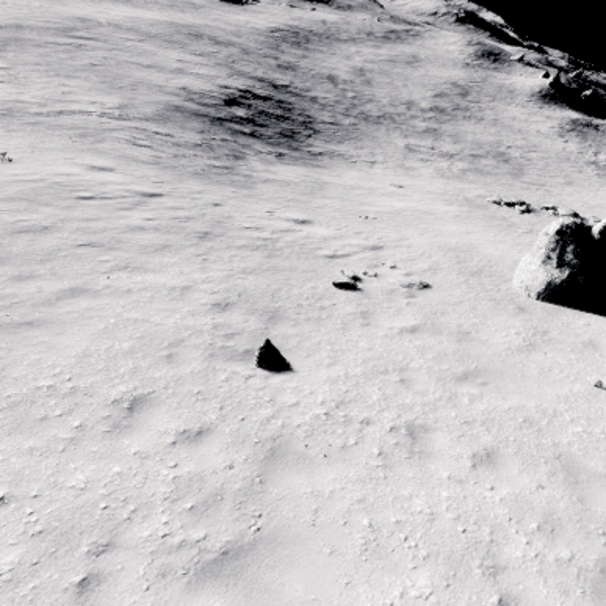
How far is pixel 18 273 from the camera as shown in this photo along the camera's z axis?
35.2ft

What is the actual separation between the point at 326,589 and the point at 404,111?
66595 mm

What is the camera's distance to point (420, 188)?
108 feet

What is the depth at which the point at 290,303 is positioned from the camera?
11.7 meters

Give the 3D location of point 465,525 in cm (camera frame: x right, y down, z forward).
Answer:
(199, 268, 626)

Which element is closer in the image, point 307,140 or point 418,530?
point 418,530

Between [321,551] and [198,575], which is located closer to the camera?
[198,575]

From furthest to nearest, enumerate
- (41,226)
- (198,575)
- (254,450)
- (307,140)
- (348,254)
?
(307,140) > (348,254) > (41,226) > (254,450) > (198,575)

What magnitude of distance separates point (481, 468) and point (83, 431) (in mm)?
5517

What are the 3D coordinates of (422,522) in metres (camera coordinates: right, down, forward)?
(1.45, 2.63, 6.24)

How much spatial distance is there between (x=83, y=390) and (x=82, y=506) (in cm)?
221

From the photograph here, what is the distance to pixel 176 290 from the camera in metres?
11.3

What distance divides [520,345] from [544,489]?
473 centimetres

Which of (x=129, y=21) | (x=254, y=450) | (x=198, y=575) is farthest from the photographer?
(x=129, y=21)

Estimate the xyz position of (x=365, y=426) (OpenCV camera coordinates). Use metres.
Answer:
(0.98, 1.88, 7.87)

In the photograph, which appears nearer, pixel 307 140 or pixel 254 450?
pixel 254 450

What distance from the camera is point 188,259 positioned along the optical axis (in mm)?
13054

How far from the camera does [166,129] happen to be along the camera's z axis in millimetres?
26962

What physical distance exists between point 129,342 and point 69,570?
4426 millimetres

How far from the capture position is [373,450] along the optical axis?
7376mm

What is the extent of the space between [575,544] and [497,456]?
1549 millimetres

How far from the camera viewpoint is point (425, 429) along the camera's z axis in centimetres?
794

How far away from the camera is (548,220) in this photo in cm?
2871
